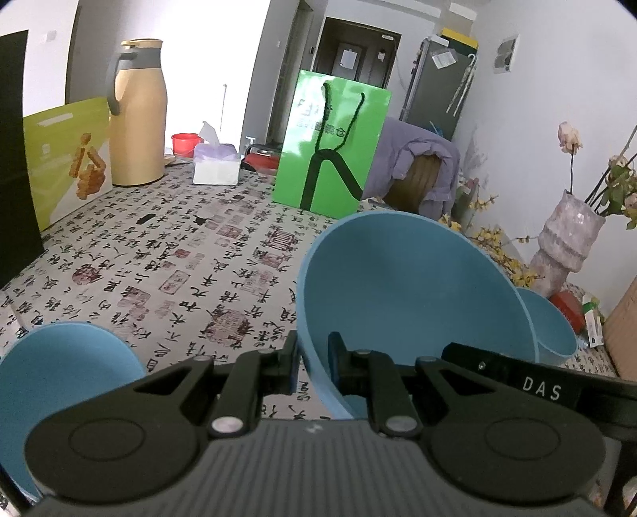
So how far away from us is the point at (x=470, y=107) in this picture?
From the viewpoint of this photo, the point at (x=470, y=107) is 233.1 cm away.
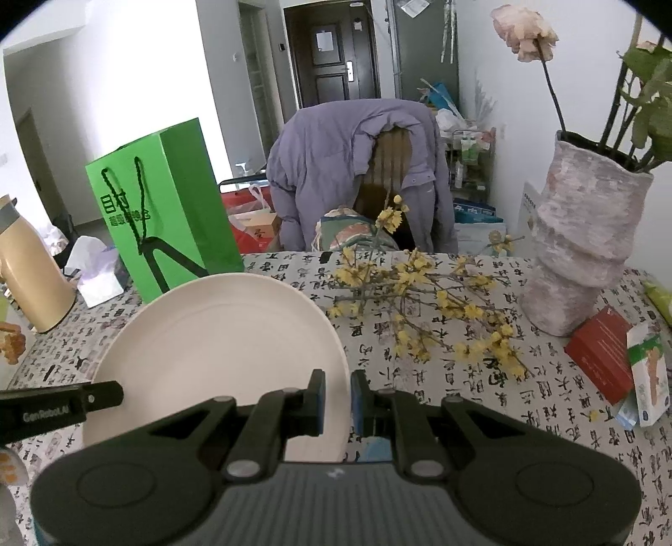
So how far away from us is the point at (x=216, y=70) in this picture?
From the viewpoint of this photo, the point at (x=216, y=70) is 205.6 cm away.
